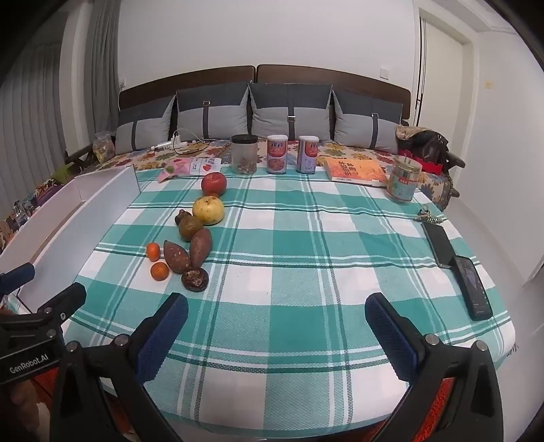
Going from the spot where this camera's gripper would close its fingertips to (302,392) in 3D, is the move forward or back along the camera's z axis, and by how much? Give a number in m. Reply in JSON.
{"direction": "forward", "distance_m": 0.058}

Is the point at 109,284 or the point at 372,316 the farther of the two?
the point at 109,284

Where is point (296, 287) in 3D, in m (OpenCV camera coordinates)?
(0.032, 0.081, 0.312)

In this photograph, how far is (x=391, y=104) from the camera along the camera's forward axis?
1.198 meters

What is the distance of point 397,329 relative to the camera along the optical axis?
7.1cm

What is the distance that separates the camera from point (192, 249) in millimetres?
332

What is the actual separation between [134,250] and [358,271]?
0.432 metres

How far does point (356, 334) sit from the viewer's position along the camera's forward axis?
0.807 feet

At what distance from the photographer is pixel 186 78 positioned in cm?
119.9

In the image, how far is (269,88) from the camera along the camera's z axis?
3.888ft

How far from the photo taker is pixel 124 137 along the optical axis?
3.983ft

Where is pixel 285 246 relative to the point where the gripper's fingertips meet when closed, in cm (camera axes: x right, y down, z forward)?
(1.9, -1.4, 25.6)

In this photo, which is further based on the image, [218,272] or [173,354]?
[218,272]

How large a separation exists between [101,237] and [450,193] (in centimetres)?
170.6

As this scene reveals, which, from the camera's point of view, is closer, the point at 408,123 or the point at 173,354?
the point at 173,354

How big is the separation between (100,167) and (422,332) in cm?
183.8

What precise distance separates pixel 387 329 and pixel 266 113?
144.5cm

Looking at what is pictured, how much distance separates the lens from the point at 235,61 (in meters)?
1.184

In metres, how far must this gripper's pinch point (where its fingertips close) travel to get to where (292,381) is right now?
0.152

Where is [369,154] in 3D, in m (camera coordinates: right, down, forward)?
(0.631, -0.533, 1.228)

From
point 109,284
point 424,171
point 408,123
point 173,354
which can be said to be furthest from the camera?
point 408,123

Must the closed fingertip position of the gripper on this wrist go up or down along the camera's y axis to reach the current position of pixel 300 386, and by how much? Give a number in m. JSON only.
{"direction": "down", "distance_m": 0.139}

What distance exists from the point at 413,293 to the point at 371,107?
4.688 feet

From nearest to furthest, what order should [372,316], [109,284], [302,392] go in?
[372,316] → [302,392] → [109,284]

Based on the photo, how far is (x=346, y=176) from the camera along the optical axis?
24.07 inches

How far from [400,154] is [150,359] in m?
1.668

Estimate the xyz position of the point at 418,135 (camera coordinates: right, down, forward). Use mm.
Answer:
(1004, -692, 1093)
